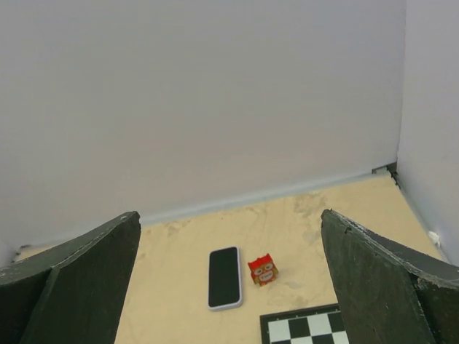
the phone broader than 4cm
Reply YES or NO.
YES.
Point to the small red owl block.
264,270
